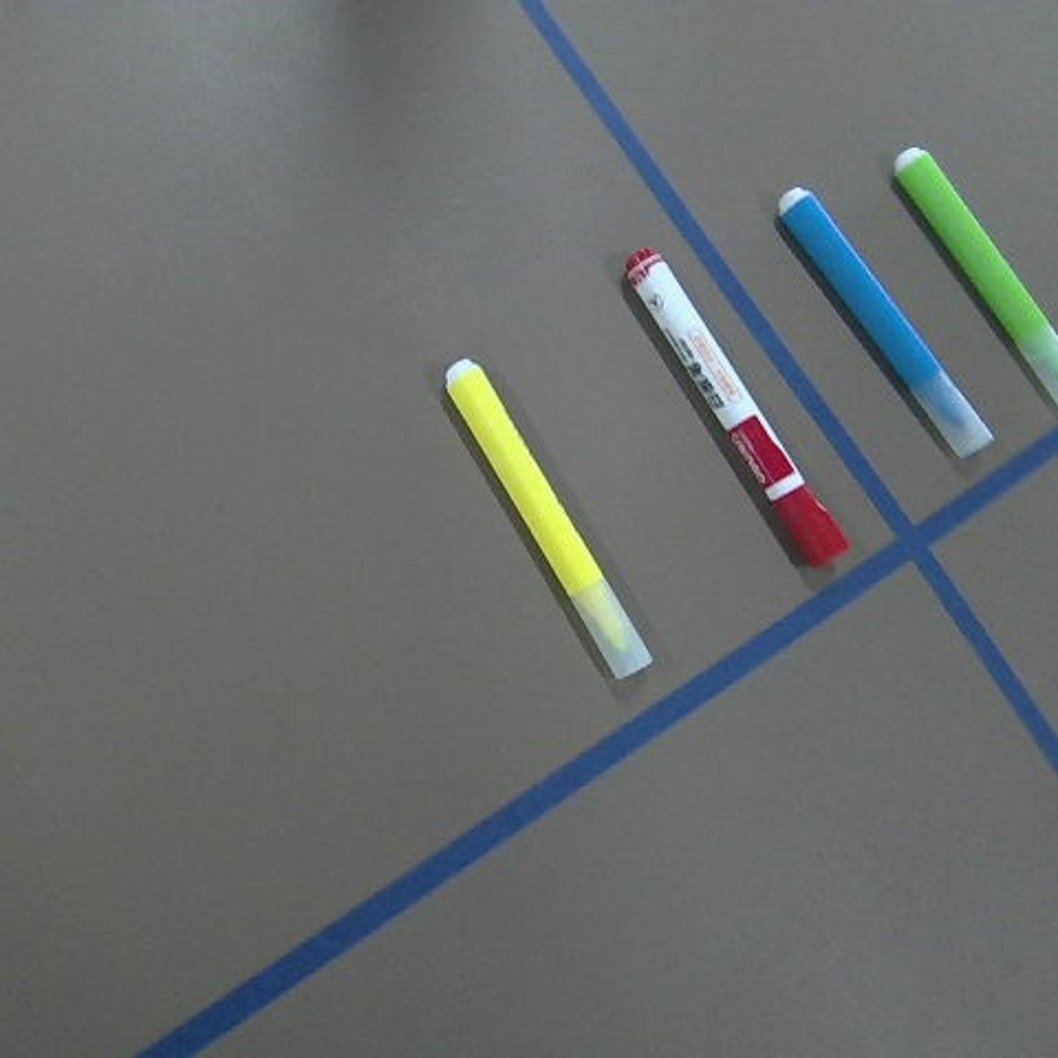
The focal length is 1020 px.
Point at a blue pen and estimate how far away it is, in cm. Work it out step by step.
Pixel: (810, 221)
Opposite edges: (787, 191), (977, 448)
Apparent span = √((977 − 787)² + (448 − 191)²) = 320 px
Physical span ≈ 12.8 cm
Depth = focal length × physical span / apparent span = 1020 × 12.8 / 320 = 40.8 cm
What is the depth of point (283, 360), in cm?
37.5
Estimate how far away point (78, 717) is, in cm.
33.4
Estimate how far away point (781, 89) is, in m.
0.439
